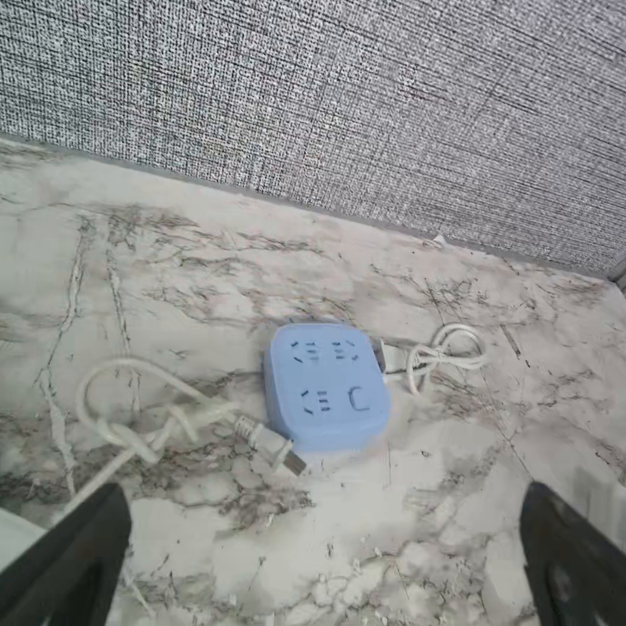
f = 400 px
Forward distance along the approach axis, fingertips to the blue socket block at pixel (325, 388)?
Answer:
18.0 centimeters or so.
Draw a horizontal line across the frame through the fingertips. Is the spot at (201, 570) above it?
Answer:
No.
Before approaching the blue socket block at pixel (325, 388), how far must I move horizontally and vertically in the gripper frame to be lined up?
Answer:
Move 0.8 centimeters right and 12.9 centimeters down.
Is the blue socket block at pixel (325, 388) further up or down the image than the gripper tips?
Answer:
The blue socket block at pixel (325, 388) is further up in the image.
